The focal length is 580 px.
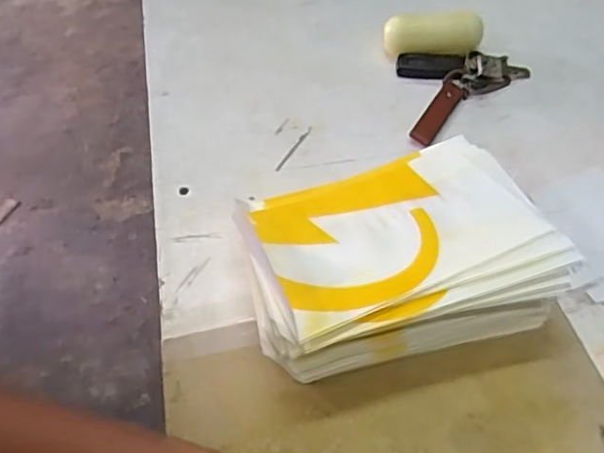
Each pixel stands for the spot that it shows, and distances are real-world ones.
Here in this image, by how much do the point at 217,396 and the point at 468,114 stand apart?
348 mm

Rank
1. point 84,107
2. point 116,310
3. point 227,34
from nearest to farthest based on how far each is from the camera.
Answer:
point 227,34, point 116,310, point 84,107

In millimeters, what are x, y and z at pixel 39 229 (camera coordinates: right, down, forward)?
(-666, 9, 1483)

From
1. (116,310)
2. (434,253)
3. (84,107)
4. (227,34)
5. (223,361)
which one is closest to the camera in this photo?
(434,253)

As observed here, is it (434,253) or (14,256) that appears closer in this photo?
(434,253)

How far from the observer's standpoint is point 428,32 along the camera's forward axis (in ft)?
1.945

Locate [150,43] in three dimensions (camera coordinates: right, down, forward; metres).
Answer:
(-0.178, -0.215, 0.685)

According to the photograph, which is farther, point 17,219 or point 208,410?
point 17,219

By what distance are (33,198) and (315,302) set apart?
141.2cm

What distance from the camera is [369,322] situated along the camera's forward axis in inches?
13.05

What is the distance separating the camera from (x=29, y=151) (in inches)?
66.40

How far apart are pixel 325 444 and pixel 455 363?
0.104 meters

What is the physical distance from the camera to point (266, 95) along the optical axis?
0.606m

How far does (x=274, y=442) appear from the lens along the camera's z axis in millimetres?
364

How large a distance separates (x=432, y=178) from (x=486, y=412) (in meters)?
0.161

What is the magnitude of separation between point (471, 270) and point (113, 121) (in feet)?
5.144

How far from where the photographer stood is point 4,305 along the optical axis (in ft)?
4.483

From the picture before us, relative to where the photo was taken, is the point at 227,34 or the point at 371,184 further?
the point at 227,34

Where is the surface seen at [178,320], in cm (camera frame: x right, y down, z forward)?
(-9.3, 7.0, 43.6)

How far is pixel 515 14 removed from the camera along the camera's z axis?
659mm

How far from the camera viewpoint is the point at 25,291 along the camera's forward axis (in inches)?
54.05

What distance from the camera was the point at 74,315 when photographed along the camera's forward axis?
1.318 meters

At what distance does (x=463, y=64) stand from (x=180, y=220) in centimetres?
31.5
